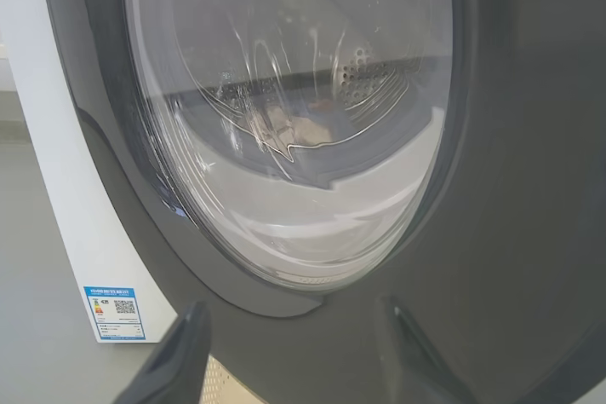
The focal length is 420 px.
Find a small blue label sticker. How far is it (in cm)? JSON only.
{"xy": [114, 306], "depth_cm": 55.5}
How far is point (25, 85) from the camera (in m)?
0.407
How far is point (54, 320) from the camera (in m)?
0.644
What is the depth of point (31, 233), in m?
0.813
